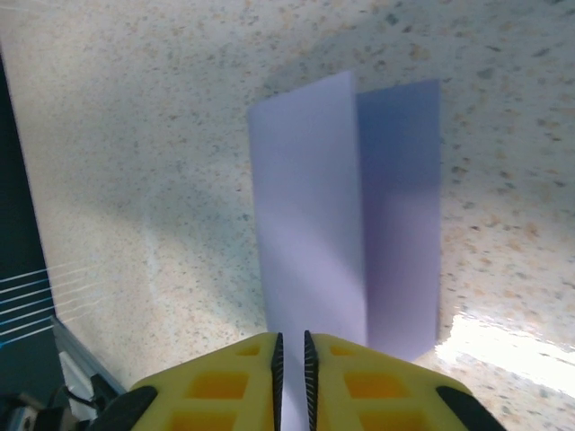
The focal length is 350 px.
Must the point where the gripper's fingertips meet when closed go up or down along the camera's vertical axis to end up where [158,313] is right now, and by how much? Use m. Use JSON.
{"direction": "down", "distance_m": 0.051}

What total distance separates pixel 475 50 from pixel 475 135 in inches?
1.05

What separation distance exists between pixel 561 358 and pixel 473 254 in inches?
1.63

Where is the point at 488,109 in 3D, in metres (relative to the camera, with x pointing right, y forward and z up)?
(0.065, 0.113, 0.036)

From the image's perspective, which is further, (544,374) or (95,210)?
(95,210)

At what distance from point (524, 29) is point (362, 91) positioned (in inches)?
2.18

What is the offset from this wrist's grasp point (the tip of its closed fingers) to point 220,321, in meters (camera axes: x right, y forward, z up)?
(-0.050, 0.155, -0.037)

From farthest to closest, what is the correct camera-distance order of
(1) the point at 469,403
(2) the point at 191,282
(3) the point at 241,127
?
(2) the point at 191,282
(3) the point at 241,127
(1) the point at 469,403

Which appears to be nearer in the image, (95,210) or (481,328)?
(481,328)

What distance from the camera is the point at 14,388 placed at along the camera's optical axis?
0.609m

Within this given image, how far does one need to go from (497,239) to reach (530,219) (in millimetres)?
12

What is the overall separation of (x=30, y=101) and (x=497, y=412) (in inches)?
22.97

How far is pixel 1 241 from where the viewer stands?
55.9cm

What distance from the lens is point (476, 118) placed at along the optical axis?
116 mm

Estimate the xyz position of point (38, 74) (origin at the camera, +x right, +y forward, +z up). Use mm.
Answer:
(-302, 419, 175)

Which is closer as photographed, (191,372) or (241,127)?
(191,372)

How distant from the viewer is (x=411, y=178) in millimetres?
132

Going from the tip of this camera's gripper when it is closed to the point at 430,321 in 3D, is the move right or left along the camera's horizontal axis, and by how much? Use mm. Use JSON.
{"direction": "right", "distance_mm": 55}

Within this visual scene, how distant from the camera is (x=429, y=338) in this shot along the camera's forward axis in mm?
141

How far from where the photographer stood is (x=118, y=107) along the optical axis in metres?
0.292

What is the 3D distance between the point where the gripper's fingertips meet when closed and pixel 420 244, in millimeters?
69

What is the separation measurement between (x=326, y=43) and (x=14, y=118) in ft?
1.937

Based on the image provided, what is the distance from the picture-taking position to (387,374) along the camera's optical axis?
6.9 cm

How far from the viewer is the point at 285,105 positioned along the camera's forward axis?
0.140 m

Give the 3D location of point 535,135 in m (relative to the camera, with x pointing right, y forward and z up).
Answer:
(0.075, 0.106, 0.026)

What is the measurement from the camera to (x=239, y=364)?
7.1 centimetres

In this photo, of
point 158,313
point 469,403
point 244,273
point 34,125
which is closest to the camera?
point 469,403
